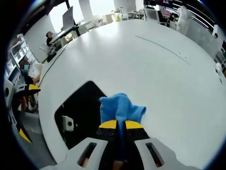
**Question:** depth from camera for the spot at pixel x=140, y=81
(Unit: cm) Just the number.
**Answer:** 17.4

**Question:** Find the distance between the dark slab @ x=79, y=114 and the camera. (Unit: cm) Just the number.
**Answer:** 14.4

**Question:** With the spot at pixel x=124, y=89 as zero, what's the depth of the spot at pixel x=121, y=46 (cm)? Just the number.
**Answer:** 9.9

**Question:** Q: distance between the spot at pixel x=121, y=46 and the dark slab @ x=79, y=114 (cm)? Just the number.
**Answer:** 27.2

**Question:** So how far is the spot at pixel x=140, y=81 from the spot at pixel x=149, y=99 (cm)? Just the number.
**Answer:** 4.9

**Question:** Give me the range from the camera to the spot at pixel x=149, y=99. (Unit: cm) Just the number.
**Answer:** 14.8

